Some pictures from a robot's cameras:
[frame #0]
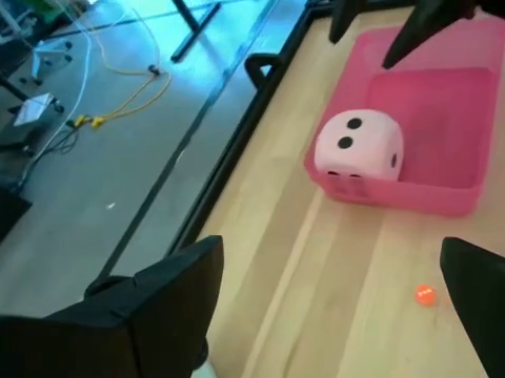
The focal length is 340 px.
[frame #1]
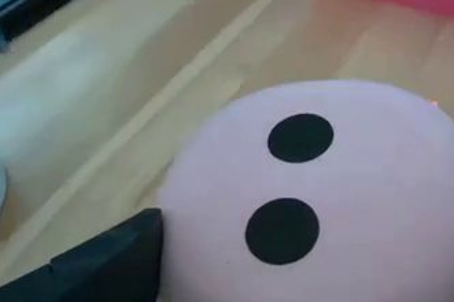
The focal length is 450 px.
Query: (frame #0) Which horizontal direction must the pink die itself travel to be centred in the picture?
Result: Left.
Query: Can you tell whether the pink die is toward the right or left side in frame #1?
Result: Right.
